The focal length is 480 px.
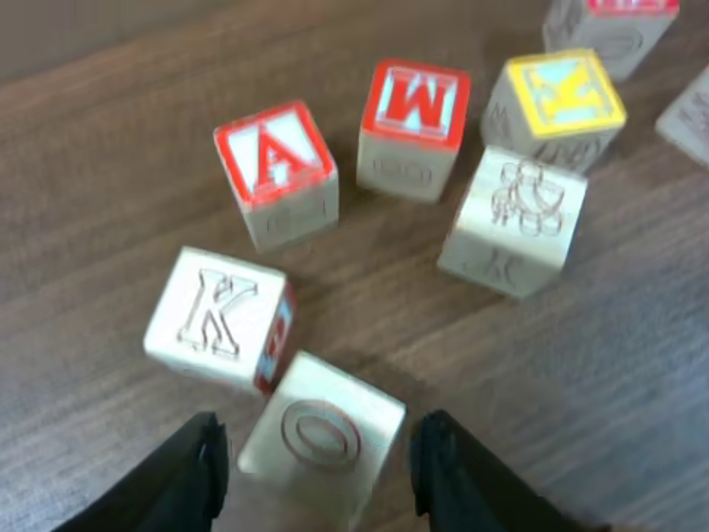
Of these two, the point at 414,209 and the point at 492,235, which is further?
the point at 414,209

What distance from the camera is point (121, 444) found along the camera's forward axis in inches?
5.63

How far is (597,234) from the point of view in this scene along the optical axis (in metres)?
0.18

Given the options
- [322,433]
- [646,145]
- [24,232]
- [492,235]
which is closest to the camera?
[322,433]

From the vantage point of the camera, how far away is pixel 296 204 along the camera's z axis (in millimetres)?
150

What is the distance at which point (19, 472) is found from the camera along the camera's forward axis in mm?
139

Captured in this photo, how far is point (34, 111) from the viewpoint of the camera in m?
0.19

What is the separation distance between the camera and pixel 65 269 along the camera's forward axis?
0.540 ft

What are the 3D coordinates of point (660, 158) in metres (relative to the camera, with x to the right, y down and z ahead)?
(0.117, -0.041, 0.189)

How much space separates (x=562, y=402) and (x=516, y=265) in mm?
47

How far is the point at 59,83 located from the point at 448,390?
20.1 cm

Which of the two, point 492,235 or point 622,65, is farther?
point 622,65

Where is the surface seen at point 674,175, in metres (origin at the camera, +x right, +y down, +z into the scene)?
(0.120, -0.034, 0.187)

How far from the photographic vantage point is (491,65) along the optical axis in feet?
0.67

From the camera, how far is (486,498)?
63 millimetres

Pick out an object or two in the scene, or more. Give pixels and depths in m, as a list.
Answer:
- pale carved cube [516, 220]: 0.141 m

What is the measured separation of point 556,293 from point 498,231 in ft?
0.14

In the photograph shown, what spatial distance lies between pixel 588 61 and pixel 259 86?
0.403 feet
